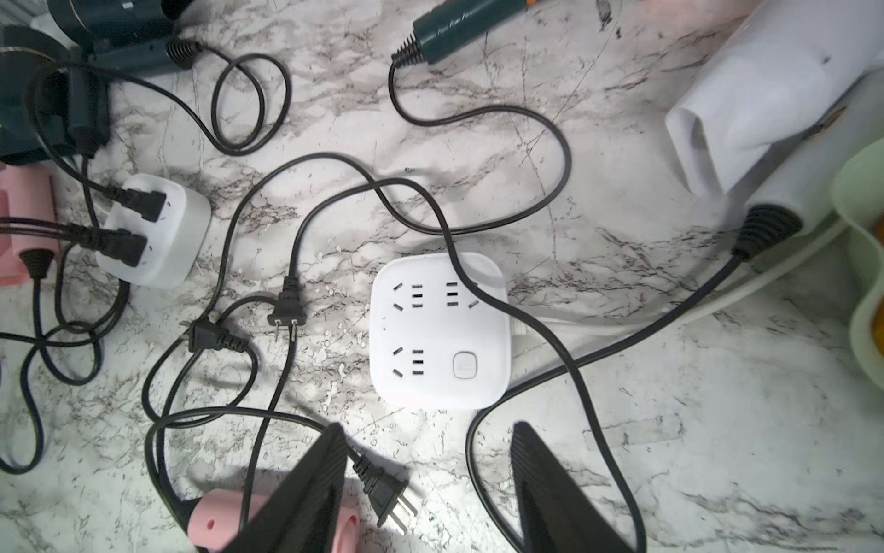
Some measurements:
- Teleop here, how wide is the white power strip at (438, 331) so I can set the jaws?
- 10.1 centimetres
